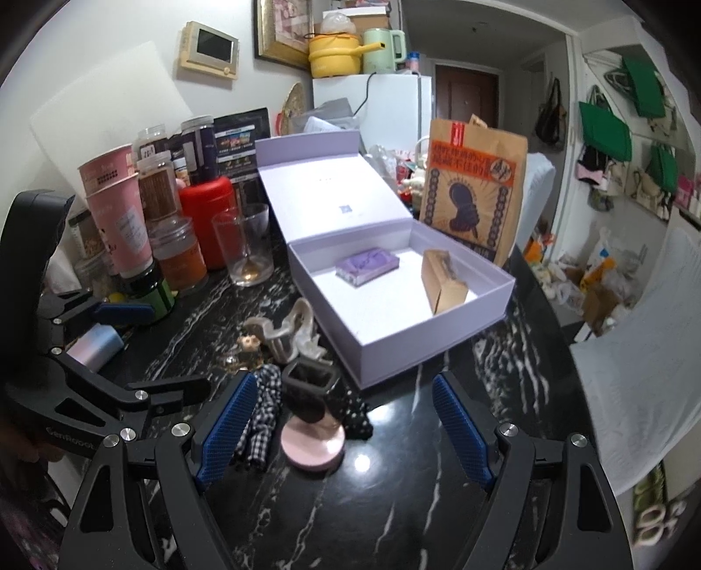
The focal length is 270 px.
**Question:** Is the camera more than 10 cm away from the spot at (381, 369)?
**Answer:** Yep

